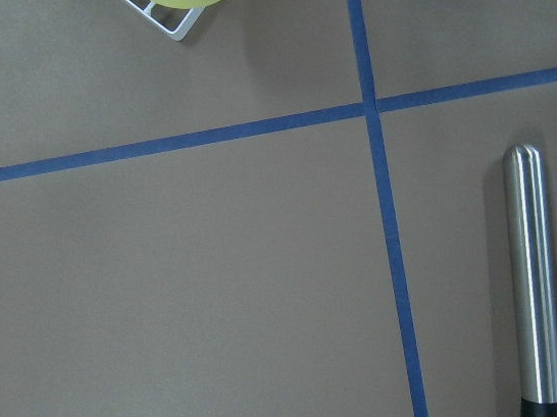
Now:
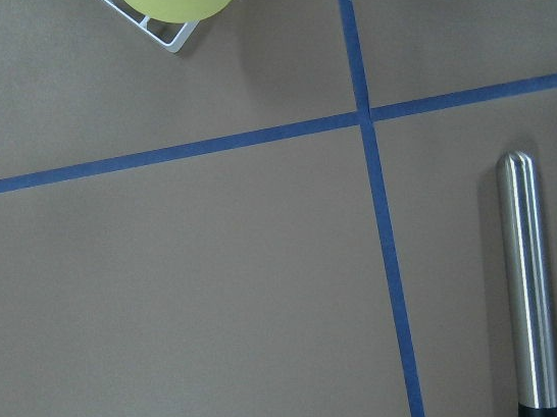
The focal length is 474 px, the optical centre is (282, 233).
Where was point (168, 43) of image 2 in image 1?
[173, 30]
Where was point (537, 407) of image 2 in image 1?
[540, 402]
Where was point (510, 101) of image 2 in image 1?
[518, 93]
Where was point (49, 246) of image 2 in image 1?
[50, 235]
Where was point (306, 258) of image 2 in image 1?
[310, 250]
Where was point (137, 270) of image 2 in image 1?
[139, 261]
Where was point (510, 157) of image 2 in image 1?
[517, 150]
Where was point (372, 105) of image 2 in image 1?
[379, 96]
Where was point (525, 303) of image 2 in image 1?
[530, 297]
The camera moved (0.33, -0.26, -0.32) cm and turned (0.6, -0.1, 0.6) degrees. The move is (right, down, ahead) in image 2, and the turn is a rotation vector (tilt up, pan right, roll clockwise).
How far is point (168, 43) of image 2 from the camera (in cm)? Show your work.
In image 1: (173, 30)
Lens distortion: small
Corrected for the turn = (173, 30) rotated by (-0.6, 0.1, -0.6) degrees = (172, 37)
Parallax in y = 37 - 43 = -6 px, too small to triangulate
Depth: about 34.1 cm
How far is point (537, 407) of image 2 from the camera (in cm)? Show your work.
In image 1: (540, 402)
Lens distortion: small
Corrected for the turn = (540, 402) rotated by (-0.6, 0.1, -0.6) degrees = (544, 405)
Parallax in x = 544 - 537 = 7 px, too small to triangulate
Depth: about 32.2 cm
